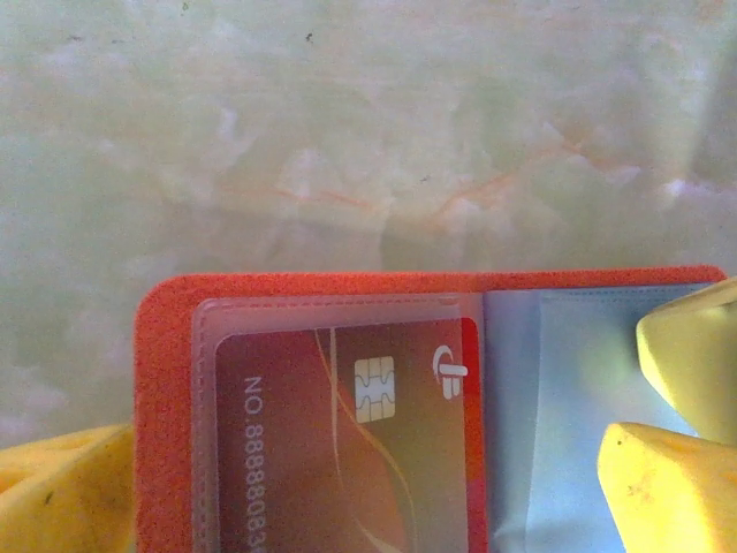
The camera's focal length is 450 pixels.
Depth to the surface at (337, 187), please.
Approx. 106 millimetres
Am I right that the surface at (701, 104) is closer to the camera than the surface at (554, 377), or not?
Nope
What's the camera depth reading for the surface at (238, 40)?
Approx. 104 millimetres
